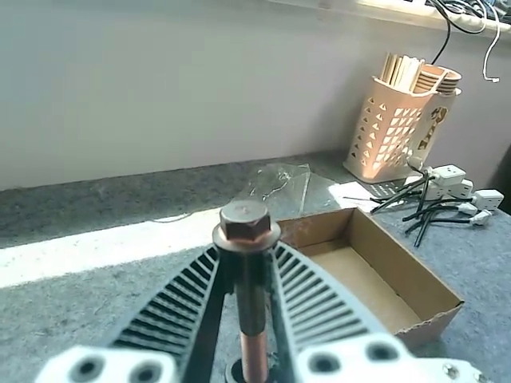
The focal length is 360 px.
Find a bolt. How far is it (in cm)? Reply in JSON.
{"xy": [245, 221], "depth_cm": 10.7}
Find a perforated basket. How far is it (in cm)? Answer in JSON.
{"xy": [400, 121], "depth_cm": 57.8}
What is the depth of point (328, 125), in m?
0.654
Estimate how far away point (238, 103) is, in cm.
52.9
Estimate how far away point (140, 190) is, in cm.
47.3
